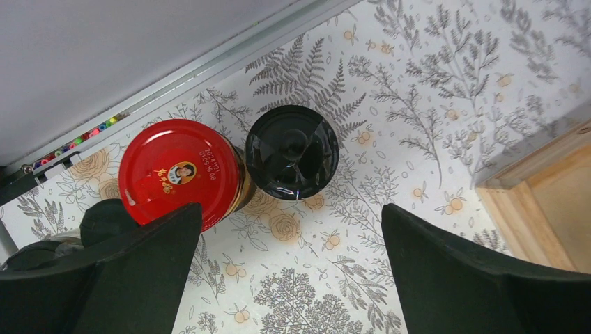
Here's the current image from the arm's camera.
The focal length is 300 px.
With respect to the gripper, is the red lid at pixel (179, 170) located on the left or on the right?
Hmm, left.

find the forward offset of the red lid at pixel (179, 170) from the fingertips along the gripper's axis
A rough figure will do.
Looks like 1 in.

